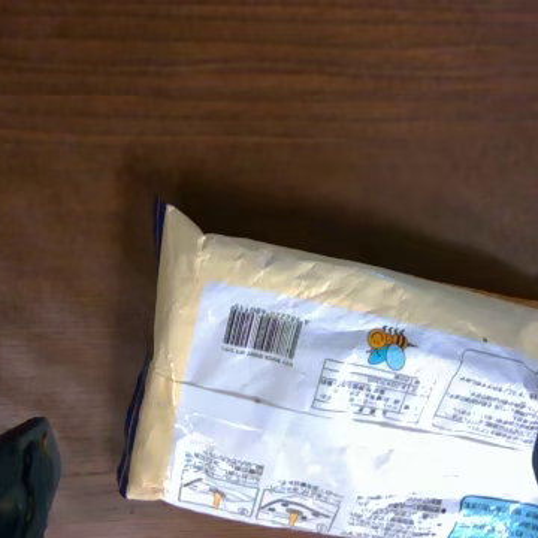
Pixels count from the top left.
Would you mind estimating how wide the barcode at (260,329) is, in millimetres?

I'd say 14 mm.

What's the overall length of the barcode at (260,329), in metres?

I'd guess 0.024 m.

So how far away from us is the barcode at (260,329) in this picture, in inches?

Approximately 6.5 in.

